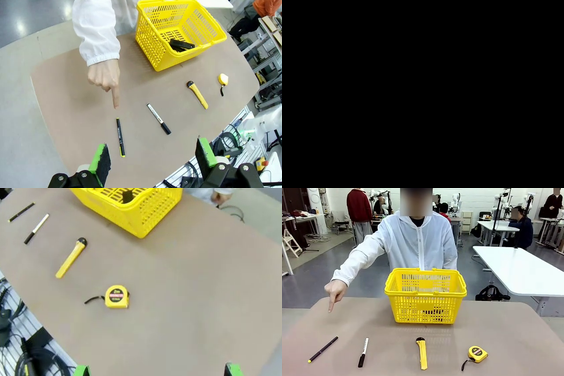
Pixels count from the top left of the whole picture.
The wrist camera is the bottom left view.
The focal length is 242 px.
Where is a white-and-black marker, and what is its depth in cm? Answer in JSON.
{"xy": [36, 229], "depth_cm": 76.9}
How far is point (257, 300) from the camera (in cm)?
57.2
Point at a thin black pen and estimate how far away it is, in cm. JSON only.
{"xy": [21, 212], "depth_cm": 82.9}
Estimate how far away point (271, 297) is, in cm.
57.0
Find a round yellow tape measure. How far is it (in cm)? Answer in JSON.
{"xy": [117, 296], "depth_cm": 61.0}
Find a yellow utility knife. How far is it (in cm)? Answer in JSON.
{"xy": [72, 258], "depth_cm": 68.9}
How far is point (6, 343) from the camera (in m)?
0.799
